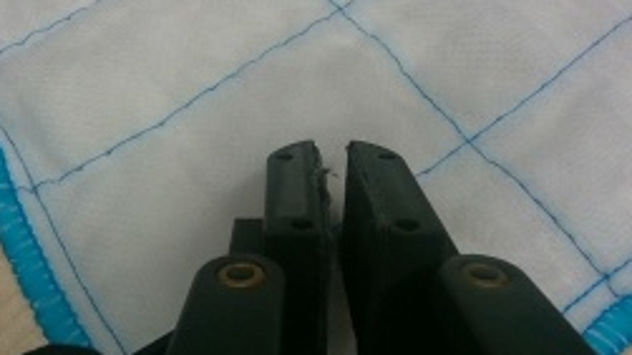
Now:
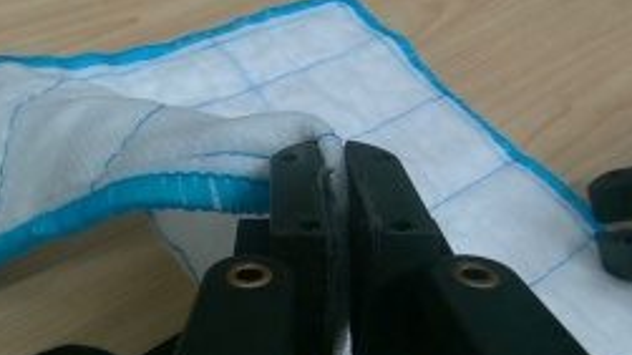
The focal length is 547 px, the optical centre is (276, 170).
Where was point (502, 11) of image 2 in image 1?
out of view
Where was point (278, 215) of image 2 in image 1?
on the gripper
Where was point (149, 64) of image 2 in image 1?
out of view
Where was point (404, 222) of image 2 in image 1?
on the gripper
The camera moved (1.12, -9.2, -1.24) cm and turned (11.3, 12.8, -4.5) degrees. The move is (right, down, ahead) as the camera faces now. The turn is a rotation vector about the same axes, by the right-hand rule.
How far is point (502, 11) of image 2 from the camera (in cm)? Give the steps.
Match in image 1: out of view, so can't triangulate
Estimated depth ~ 32.7 cm
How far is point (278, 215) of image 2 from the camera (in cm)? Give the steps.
Match in image 1: it moves with the camera, so can't triangulate
Estimated depth ~ 8.3 cm
